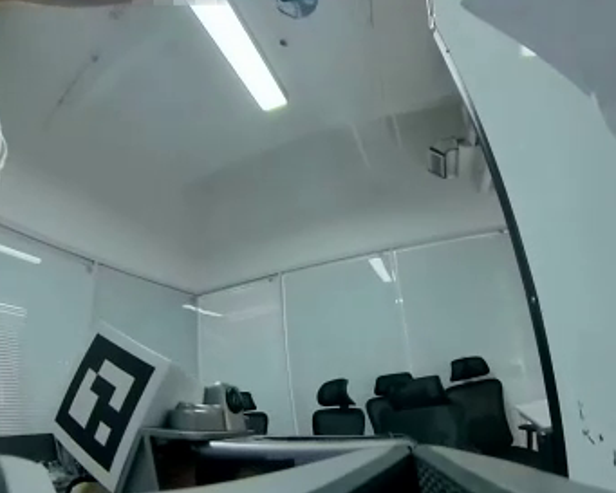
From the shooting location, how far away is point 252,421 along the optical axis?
2118mm

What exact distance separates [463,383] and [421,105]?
101.41 inches

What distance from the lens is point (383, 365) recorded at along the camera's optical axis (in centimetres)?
209.3

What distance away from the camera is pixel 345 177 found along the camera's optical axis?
291.4 cm

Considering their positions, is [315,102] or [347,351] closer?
[347,351]

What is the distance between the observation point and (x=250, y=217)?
10.827 feet

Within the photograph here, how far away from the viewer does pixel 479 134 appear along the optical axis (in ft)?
0.846

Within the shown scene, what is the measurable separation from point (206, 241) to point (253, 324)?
127.3cm

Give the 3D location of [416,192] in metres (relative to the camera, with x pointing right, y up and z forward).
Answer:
(1.006, 0.560, 2.551)

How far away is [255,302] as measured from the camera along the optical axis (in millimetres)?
2892

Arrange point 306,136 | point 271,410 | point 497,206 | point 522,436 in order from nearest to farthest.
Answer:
point 522,436, point 497,206, point 271,410, point 306,136

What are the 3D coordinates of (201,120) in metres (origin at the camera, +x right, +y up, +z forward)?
(-1.042, 1.202, 2.712)

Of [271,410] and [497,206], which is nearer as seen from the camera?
[497,206]

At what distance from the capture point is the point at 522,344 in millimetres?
1612

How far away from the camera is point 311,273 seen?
271.9cm

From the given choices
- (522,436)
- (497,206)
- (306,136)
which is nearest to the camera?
(522,436)

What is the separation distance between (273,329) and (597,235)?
9.092 ft

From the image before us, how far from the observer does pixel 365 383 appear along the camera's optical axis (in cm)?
210.3

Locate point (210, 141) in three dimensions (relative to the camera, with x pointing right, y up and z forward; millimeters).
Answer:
(-1015, 1071, 2952)

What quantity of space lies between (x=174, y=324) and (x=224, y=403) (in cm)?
313.5

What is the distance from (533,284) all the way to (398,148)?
2.909 meters

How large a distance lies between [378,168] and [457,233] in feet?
3.517

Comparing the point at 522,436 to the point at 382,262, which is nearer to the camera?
the point at 522,436
